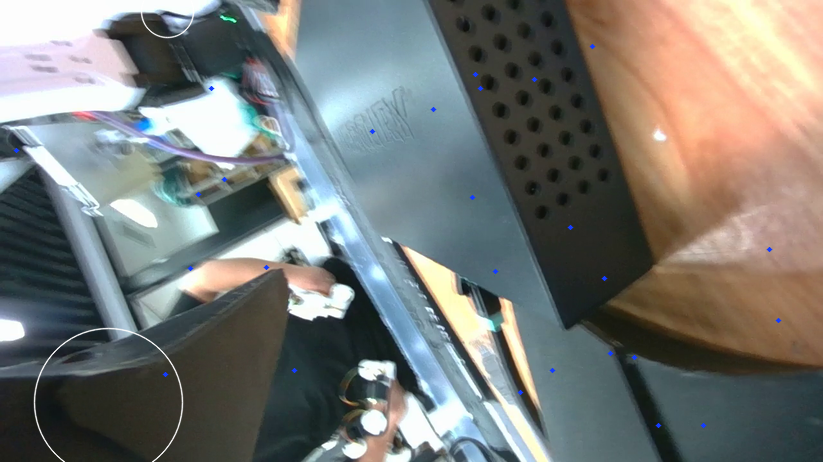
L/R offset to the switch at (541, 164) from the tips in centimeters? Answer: right 2.5cm
